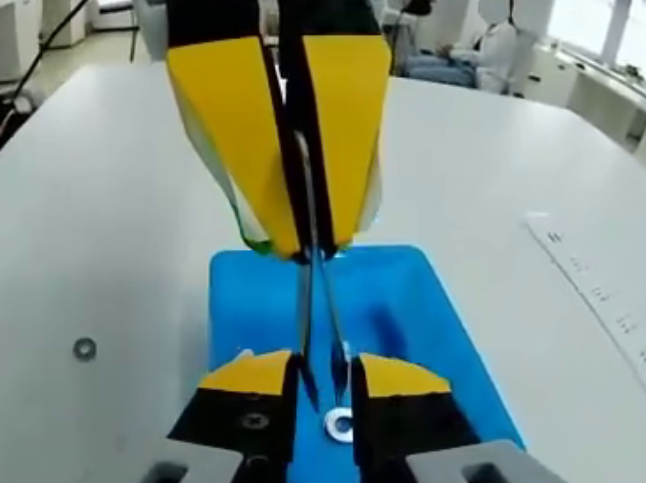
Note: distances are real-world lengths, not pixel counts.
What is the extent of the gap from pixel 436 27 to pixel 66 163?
4446 mm

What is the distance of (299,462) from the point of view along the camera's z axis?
16.2 centimetres

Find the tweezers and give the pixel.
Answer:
[309, 288]

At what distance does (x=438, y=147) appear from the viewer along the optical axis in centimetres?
45.8

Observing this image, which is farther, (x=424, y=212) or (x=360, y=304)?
(x=424, y=212)

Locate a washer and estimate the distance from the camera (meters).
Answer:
[339, 423], 0.179 meters

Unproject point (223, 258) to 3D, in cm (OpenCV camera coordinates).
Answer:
(-5.1, 0.9, 18.8)

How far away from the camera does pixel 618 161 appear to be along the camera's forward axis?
597 millimetres

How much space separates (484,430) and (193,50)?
187 millimetres

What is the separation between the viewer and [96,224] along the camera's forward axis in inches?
10.09

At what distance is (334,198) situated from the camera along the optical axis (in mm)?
71

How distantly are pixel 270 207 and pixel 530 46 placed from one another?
2.680 meters

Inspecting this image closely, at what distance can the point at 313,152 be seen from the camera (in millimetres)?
74

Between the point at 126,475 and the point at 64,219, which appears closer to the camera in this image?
the point at 126,475

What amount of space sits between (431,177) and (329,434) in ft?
0.992

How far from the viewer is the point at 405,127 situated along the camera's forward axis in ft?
1.597

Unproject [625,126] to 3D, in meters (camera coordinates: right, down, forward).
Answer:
(2.643, -0.890, 2.339)

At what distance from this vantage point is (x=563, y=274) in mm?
301

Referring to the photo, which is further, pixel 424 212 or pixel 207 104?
pixel 424 212
